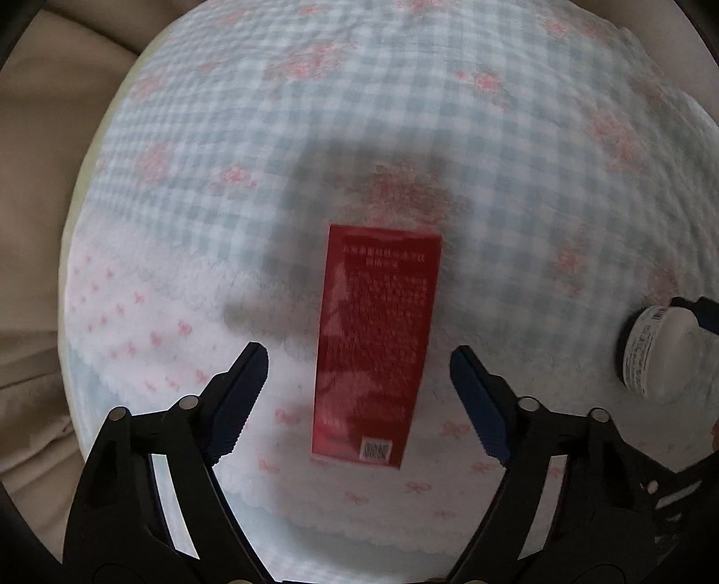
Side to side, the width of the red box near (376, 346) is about 0.042 metres.
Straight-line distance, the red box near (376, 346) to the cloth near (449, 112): 0.126 metres.
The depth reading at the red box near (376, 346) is 0.103 metres.
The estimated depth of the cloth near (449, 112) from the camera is 0.126 metres.
